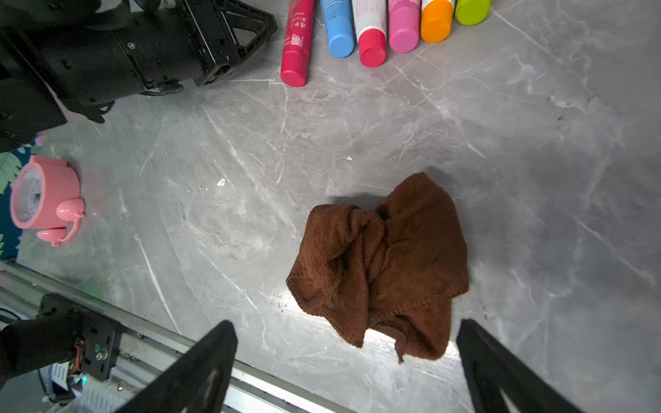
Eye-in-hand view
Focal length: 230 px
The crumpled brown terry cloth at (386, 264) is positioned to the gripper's right.
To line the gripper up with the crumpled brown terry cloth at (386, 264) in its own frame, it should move 0.04 meters right and 0.05 meters down.
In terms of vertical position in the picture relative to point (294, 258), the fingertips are further down.
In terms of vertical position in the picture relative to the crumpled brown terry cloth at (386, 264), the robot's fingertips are further down.
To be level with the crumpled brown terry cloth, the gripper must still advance 0.10 meters.
